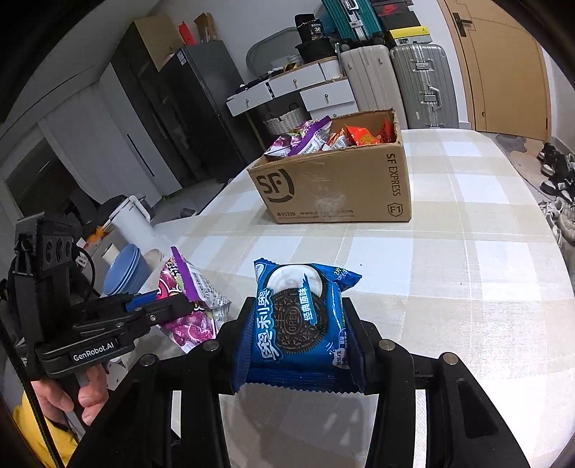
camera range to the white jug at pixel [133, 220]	86.1 centimetres.
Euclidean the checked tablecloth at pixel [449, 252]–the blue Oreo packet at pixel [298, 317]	21.1 centimetres.
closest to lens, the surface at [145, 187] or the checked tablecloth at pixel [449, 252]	The checked tablecloth at pixel [449, 252].
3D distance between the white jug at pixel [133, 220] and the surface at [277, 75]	151.1 centimetres.
